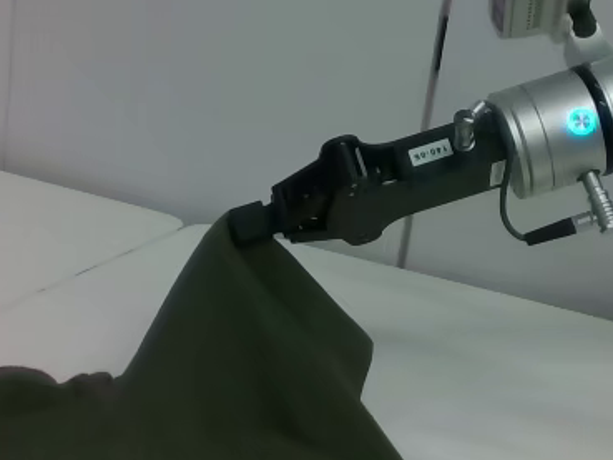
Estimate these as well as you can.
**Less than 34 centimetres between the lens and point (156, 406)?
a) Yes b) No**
b) No

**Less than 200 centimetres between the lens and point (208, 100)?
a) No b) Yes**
b) Yes

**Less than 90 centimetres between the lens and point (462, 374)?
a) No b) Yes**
b) Yes

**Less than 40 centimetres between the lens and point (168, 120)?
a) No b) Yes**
a) No

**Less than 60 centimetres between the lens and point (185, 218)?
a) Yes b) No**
b) No

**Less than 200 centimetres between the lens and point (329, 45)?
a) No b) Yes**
b) Yes

